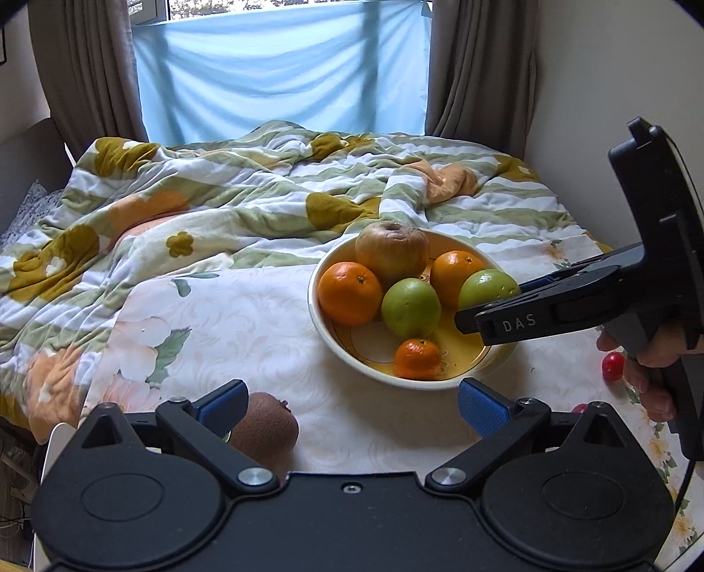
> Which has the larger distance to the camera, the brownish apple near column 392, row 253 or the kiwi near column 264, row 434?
brownish apple
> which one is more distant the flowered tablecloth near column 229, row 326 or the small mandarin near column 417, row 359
flowered tablecloth
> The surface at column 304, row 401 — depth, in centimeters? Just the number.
25.1
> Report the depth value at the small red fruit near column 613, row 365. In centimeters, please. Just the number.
24.6
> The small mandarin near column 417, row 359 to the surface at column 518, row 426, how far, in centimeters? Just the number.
15.8
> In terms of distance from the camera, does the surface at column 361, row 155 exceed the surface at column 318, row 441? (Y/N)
Y
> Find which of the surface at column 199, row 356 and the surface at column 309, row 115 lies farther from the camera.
surface at column 309, row 115
